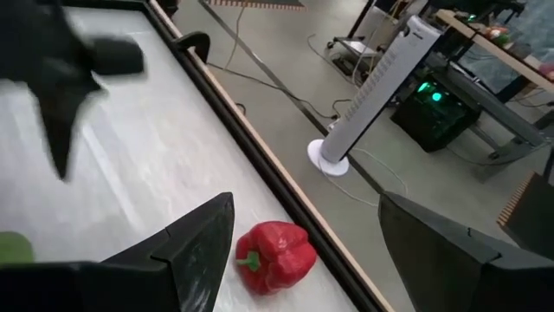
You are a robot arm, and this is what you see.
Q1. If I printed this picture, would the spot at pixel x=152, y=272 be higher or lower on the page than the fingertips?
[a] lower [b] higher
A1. [a] lower

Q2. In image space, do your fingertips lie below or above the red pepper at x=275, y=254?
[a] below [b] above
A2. [b] above

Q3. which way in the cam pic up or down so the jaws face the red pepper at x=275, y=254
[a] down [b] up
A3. [a] down

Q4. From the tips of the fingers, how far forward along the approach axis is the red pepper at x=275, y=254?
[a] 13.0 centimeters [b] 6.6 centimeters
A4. [a] 13.0 centimeters

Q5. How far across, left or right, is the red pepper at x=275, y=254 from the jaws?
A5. left 1.6 centimeters

